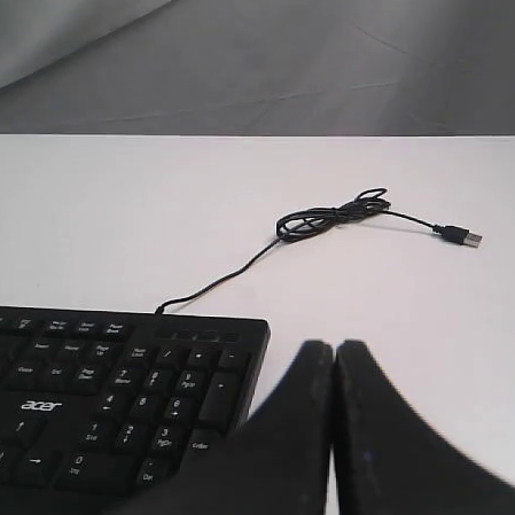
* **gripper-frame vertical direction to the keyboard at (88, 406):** Down.
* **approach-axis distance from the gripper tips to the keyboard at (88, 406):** 17 cm.
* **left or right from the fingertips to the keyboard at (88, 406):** Left.
